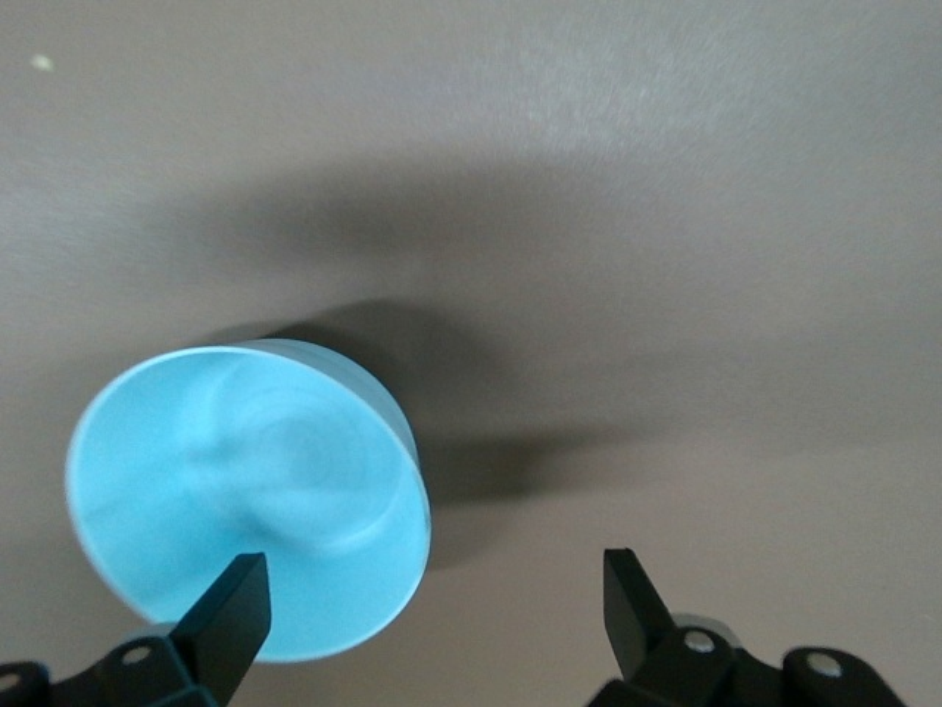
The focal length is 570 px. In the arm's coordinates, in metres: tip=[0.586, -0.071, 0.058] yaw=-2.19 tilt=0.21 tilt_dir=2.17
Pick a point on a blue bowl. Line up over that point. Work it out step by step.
Blue bowl: pixel (267, 445)
Where the gripper would land: (457, 457)
Error right in the picture ≈ -0.075 m
Error up in the picture ≈ 0.005 m
Picture right, in the arm's axes = (cos(yaw), sin(yaw)) = (cos(-2.19), sin(-2.19)) = (-0.580, -0.814)
Picture up, in the arm's axes = (-sin(yaw), cos(yaw)) = (0.814, -0.580)
Move = error right × picture right + error up × picture up = -0.075 × (-0.580, -0.814) + 0.005 × (0.814, -0.580) = (0.048, 0.058) m
New position = tip + move = (0.586, -0.071) + (0.048, 0.058) = (0.634, -0.013) m
Length of the move = √(0.048² + 0.058²) = 0.075 m
Lined up to begin with (within 0.02 m)? 0.075 ≥ 0.02, so no
